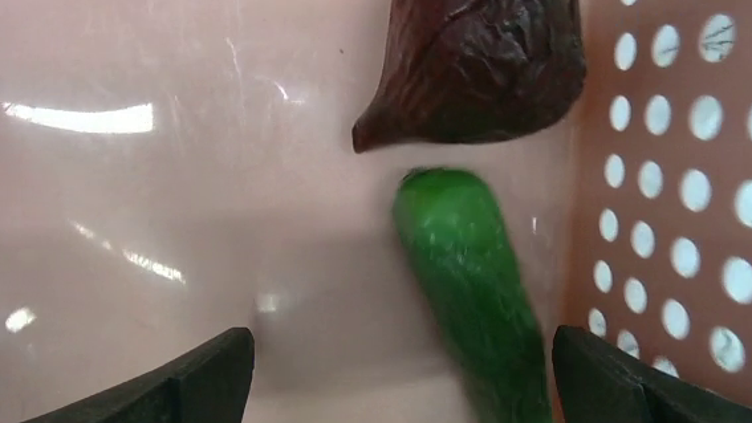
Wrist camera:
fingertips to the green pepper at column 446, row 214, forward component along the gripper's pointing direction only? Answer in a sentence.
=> The remaining forward travel before the fingers are even with the green pepper at column 446, row 214 is 0.5 inches.
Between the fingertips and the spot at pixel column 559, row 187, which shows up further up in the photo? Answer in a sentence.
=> The spot at pixel column 559, row 187 is further up in the photo.
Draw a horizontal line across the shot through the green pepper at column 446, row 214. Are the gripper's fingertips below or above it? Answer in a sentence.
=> The gripper's fingertips appear below the green pepper at column 446, row 214 in the shot.
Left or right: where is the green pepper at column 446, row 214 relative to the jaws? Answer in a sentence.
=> To reach the green pepper at column 446, row 214, the hand has to go right.
